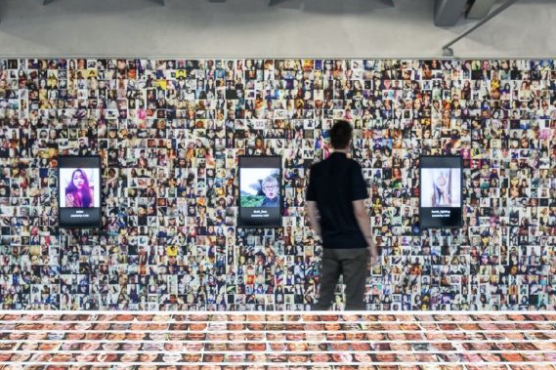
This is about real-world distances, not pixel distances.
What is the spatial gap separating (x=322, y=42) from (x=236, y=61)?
95 centimetres

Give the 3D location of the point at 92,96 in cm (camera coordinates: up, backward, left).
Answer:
(96, -769, 201)

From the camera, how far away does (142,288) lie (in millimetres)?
7751

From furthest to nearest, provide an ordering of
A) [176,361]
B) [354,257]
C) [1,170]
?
[1,170] → [354,257] → [176,361]

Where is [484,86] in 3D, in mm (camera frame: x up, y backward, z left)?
(1071, -7828, -2240)

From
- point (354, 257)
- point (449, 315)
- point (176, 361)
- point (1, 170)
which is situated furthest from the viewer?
point (1, 170)

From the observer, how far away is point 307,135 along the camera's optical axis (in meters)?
7.76

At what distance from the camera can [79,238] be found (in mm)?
7734

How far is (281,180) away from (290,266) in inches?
37.6

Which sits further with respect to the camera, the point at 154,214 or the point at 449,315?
the point at 154,214

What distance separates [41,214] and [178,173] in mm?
1569

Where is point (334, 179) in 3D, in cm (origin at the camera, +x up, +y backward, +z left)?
(4, -473, -38)

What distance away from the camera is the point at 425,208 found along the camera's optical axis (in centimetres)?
777

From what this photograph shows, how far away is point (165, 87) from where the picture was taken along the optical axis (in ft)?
25.3

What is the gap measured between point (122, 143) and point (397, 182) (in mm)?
3021

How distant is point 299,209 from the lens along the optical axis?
7.80 meters

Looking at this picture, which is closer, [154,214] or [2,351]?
[2,351]

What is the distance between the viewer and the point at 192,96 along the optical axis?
7.72m

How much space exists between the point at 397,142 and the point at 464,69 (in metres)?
1.07

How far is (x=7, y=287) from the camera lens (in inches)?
304

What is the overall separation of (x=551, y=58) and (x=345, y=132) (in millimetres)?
4232

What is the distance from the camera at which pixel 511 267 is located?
25.8 feet

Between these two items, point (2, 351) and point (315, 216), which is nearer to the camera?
point (2, 351)
